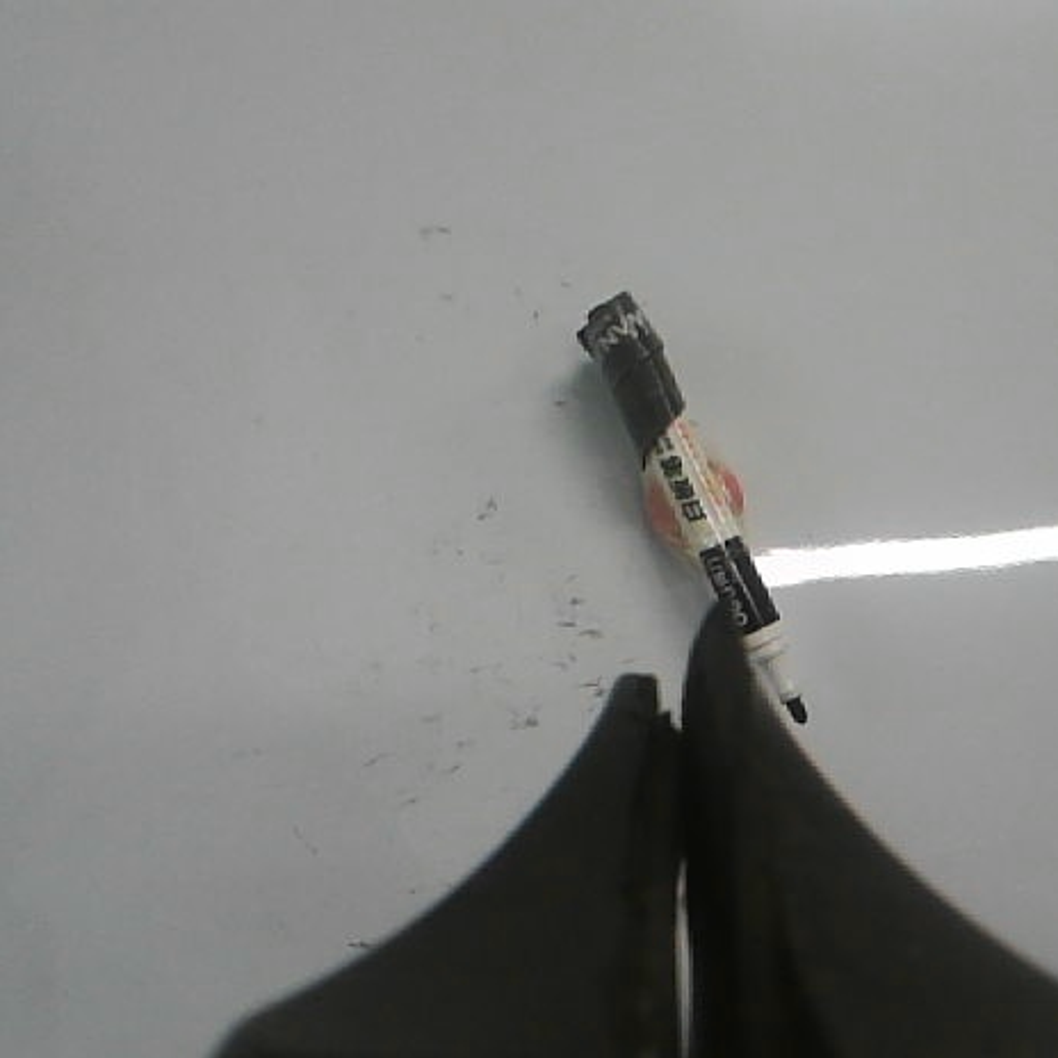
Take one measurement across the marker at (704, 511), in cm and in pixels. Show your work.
Real size ≈ 2.2 cm
Opposite edges: (673, 528), (738, 493)
Size in pixels = √((738 - 673)² + (528 - 493)²) = 74 px
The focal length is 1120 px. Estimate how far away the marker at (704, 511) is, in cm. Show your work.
Depth = focal length × real size / size in pixels = 1120 × 2.2 / 74 = 33.3 cm
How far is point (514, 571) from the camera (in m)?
0.349
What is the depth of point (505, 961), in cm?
6.7
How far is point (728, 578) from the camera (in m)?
0.325
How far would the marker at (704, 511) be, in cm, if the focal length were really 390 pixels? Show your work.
Depth = focal length × real size / size in pixels = 390 × 2.2 / 74 = 11.6 cm
